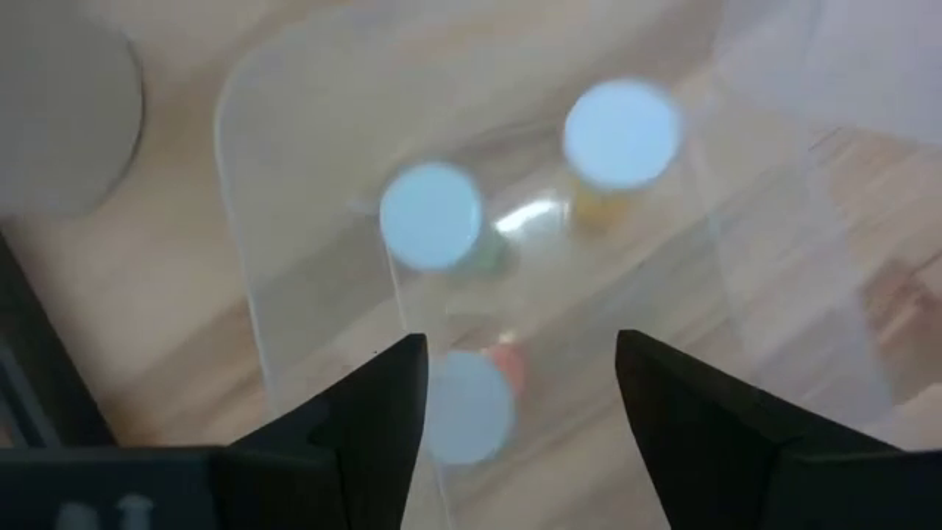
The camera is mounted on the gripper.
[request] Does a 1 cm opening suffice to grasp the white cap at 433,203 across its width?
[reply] no
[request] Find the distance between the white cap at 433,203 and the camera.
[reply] 11.4 cm
